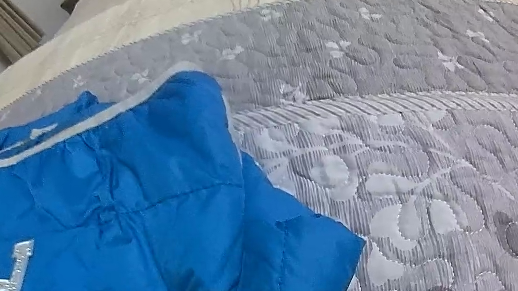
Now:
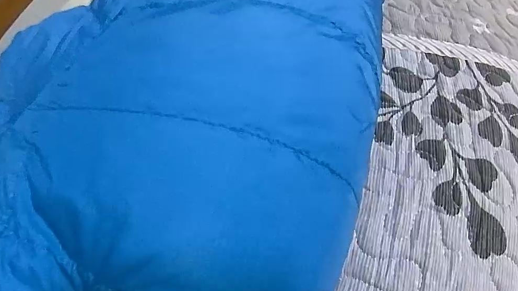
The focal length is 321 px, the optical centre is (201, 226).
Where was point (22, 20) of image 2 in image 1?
out of view
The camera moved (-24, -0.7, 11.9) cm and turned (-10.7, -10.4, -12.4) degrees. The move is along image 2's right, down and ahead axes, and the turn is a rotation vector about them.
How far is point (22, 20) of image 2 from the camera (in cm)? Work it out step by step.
Same point in image 1: out of view, so can't triangulate
Depth by eye ≈ 111.9 cm
